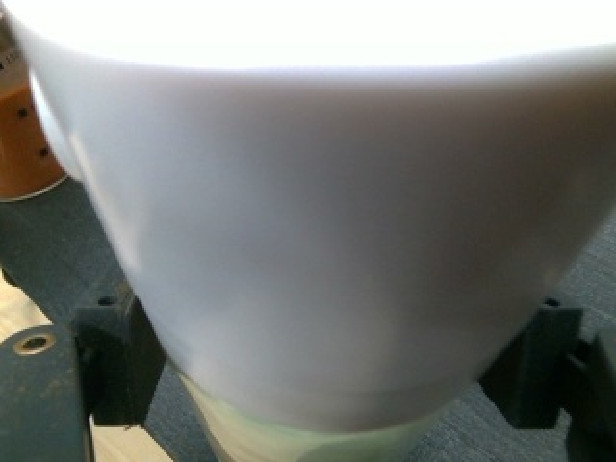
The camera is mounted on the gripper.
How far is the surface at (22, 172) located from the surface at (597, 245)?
Around 25.7 cm.
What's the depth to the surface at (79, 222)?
Around 18.1 cm.
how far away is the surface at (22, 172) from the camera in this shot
Around 18.2 cm.
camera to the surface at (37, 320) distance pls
Around 35.7 cm.
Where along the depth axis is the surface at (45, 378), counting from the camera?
Around 5.5 cm.
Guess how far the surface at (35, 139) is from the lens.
Around 17.8 cm.
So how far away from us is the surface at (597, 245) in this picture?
Around 18.7 cm.
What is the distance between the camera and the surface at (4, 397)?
Around 5.1 cm.
